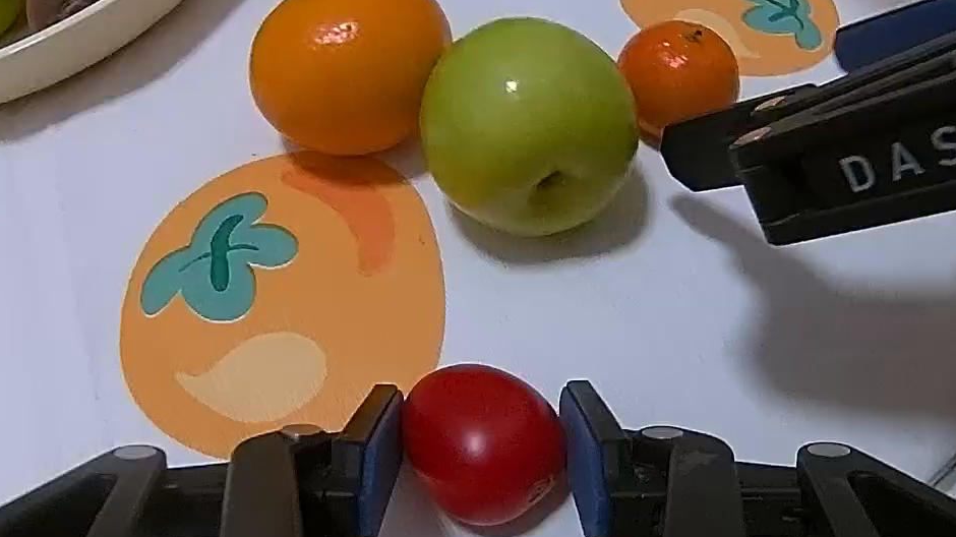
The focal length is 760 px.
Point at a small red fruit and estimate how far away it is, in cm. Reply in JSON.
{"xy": [483, 458], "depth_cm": 13.3}
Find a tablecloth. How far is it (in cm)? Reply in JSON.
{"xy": [17, 196], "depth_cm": 21.4}
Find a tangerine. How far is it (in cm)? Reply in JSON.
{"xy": [678, 75], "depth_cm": 20.5}
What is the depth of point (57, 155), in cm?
22.6
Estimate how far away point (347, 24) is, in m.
0.192
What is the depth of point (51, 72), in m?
0.231
